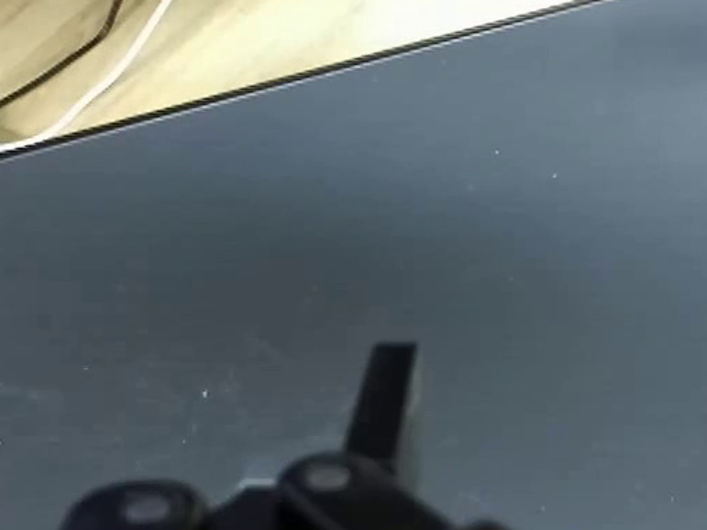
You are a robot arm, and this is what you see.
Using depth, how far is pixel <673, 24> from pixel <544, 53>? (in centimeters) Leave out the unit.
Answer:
5.8
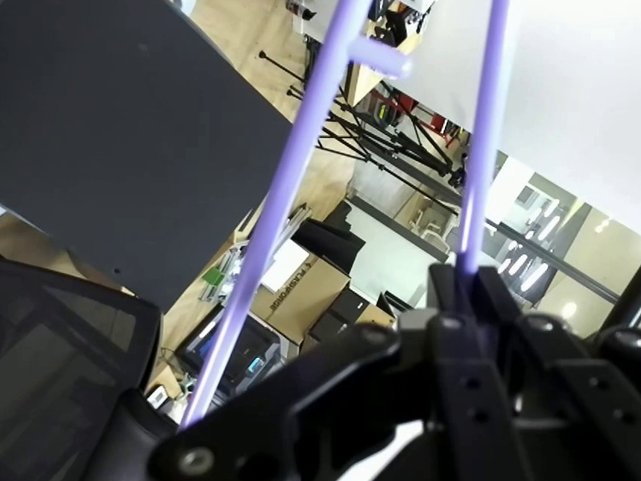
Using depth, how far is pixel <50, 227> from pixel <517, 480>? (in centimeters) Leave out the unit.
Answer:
100.0
